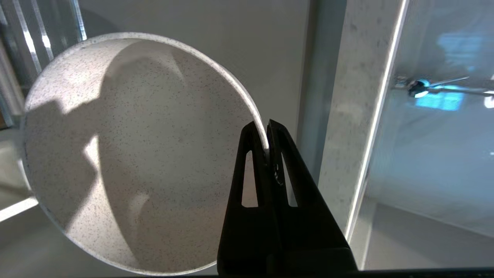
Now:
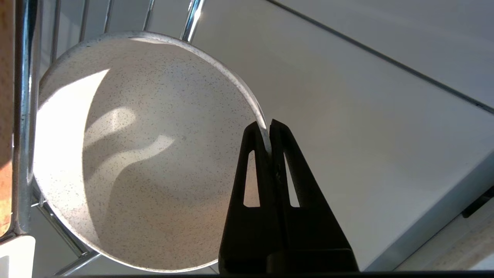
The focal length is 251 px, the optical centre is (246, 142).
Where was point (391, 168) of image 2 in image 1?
[259, 29]
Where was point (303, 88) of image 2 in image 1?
[187, 12]
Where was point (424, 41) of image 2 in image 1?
out of view
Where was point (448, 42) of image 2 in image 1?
out of view
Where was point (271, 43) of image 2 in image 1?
out of view
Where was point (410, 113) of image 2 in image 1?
out of view
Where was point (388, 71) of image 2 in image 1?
out of view
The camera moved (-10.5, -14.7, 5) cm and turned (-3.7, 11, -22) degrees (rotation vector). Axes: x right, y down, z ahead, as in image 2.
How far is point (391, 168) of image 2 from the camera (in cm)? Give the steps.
Match in image 1: (259, 29)
Lens distortion: small
Corrected for the turn = (259, 29) rotated by (3.7, -11, 22) degrees = (257, 15)
Parallax in y = 15 - 168 = -153 px
Pixels from centre = 15 - 142 = -127 px
Depth = (focal length · move down - pixels from centre · move ahead) / parallax = (251 · (-14.7) - (-127) · 5) / (-153) = (-3689.7 - (-635)) / (-153) = -3054.7 / (-153) = 20.0 cm
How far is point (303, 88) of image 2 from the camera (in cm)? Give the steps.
Match in image 1: (187, 12)
Lens distortion: small
Corrected for the turn = (187, 12) rotated by (3.7, -11, 22) degrees = (194, -39)
Parallax in y = -39 - 88 = -127 px
Pixels from centre = -39 - 142 = -181 px
Depth = (focal length · move down - pixels from centre · move ahead) / parallax = (251 · (-14.7) - (-181) · 5) / (-127) = (-3689.7 - (-905)) / (-127) = -2784.7 / (-127) = 21.9 cm
